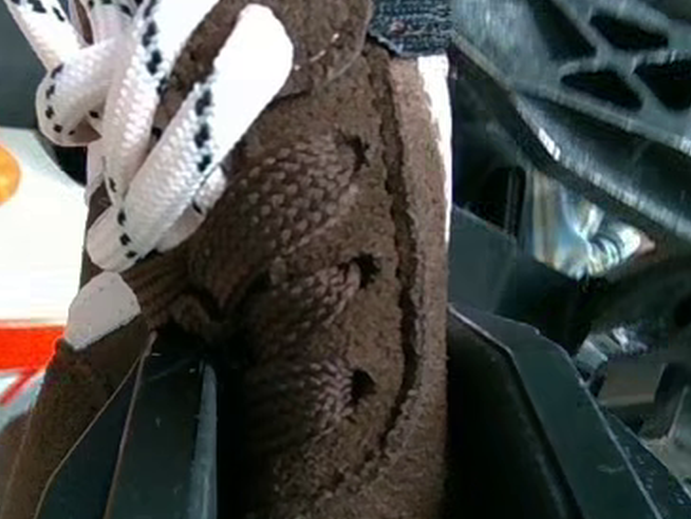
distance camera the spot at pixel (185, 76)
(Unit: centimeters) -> 6.6 cm
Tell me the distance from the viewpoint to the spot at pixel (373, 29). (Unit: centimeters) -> 7.2 cm
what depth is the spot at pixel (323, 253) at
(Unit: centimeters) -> 6.8 cm
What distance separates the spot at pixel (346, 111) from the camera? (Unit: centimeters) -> 6.8 cm
